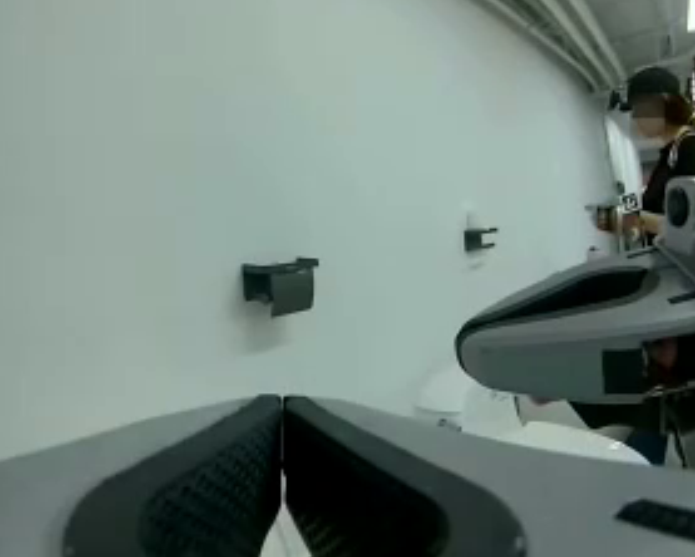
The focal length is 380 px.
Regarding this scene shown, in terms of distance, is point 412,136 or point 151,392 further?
point 412,136

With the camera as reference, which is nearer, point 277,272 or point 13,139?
point 13,139

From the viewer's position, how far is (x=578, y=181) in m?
3.267

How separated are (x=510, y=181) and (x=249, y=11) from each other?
173.7 cm

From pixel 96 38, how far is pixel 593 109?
5260 mm

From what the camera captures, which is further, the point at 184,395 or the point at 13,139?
the point at 184,395

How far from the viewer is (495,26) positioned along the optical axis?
6.959 feet

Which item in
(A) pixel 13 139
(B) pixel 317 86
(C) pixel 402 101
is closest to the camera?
(A) pixel 13 139

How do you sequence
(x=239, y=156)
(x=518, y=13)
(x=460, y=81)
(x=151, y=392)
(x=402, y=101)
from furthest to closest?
(x=518, y=13) → (x=460, y=81) → (x=402, y=101) → (x=239, y=156) → (x=151, y=392)

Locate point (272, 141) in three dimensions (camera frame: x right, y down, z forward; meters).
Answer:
(-0.202, -0.377, 0.984)

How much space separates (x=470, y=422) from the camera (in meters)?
1.161

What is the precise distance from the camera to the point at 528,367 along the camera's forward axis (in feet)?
0.436

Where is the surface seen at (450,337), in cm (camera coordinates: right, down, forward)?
(44.4, 25.7, 167.2)

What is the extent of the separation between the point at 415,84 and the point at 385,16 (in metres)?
0.306

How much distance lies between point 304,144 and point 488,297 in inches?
50.49

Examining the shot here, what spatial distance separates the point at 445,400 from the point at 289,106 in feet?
3.310

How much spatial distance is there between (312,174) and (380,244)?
0.367 meters

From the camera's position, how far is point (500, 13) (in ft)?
7.242

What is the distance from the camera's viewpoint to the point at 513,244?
83.95 inches

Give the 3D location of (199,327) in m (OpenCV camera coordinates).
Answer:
(-0.352, 0.126, 0.875)

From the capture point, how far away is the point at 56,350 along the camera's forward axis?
2.119 ft

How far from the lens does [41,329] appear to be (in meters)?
0.621

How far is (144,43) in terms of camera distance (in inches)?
27.76
